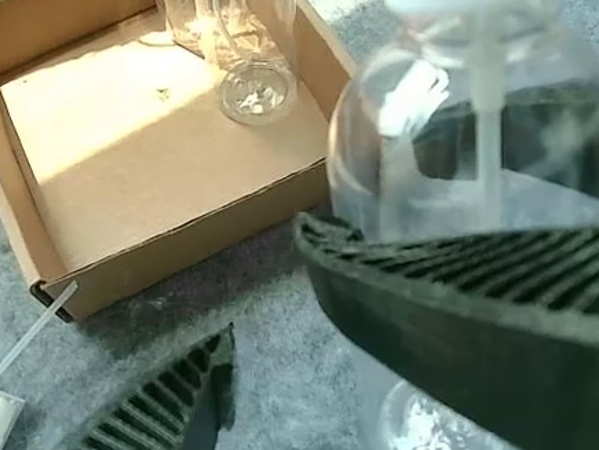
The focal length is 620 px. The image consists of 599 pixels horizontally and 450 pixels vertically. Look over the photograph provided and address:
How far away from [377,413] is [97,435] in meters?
0.152

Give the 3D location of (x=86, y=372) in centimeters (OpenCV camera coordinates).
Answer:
(-8.5, 5.8, 23.9)

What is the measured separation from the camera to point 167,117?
0.291 metres

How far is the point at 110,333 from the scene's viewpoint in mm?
246

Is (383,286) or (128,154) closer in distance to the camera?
(383,286)

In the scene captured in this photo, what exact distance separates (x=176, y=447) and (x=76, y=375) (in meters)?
0.159

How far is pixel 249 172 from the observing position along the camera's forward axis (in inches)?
10.89

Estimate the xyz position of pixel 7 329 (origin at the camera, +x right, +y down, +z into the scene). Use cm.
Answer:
(-12.1, 4.3, 24.8)

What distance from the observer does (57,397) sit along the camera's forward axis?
235mm

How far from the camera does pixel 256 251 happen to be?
26.0cm

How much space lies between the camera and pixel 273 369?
23.8 cm

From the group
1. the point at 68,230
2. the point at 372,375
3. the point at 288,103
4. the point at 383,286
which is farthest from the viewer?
the point at 288,103

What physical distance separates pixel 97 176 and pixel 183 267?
0.211 feet

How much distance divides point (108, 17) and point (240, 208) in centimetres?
14.4

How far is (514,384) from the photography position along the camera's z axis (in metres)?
0.073

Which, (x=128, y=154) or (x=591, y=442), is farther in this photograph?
(x=128, y=154)

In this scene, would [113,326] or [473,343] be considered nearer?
[473,343]

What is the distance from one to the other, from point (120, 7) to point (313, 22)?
10.2 cm

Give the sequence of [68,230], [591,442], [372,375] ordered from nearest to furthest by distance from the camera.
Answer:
[591,442]
[372,375]
[68,230]

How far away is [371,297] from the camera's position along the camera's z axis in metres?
0.091

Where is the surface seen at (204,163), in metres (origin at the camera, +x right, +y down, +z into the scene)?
(-0.043, -0.028, 0.280)

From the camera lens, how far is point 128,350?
24.2 centimetres

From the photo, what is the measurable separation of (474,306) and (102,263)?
166 millimetres
